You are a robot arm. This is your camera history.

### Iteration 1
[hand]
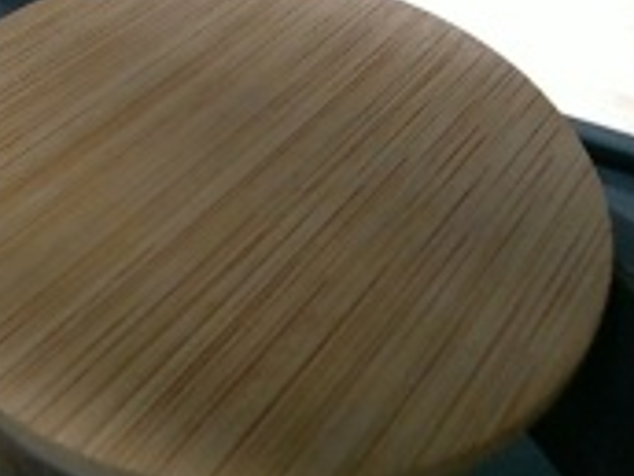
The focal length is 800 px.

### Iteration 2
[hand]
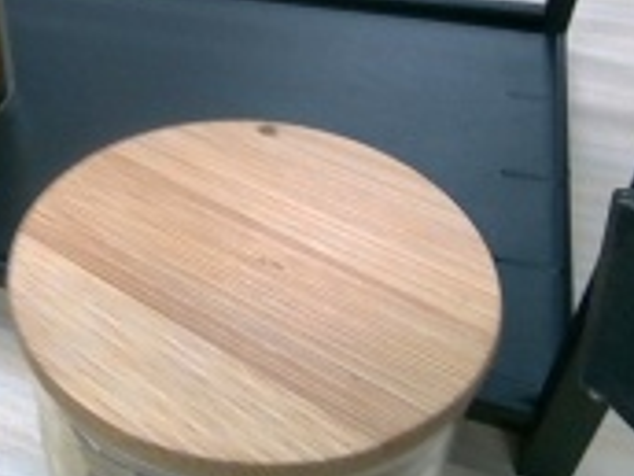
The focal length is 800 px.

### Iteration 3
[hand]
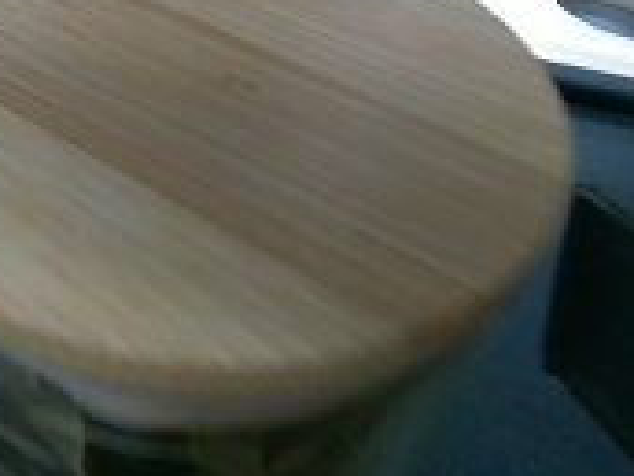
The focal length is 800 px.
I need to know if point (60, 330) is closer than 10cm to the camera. yes
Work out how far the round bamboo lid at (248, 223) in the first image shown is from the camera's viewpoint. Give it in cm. 7.2cm
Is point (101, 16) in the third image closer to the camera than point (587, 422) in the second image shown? yes
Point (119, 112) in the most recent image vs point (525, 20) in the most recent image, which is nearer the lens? point (119, 112) in the most recent image
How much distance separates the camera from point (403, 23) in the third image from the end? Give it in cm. 9.7cm
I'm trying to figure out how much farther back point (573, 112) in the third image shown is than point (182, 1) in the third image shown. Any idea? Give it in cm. 15.3cm
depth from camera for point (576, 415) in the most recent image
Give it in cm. 19.9cm
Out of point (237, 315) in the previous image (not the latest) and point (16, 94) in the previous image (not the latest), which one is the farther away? point (16, 94) in the previous image (not the latest)
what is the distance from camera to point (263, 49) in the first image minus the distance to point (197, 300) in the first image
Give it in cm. 2.3cm
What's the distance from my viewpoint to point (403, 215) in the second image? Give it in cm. 14.9cm
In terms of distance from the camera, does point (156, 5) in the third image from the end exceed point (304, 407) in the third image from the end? yes
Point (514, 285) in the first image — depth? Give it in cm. 7.5cm
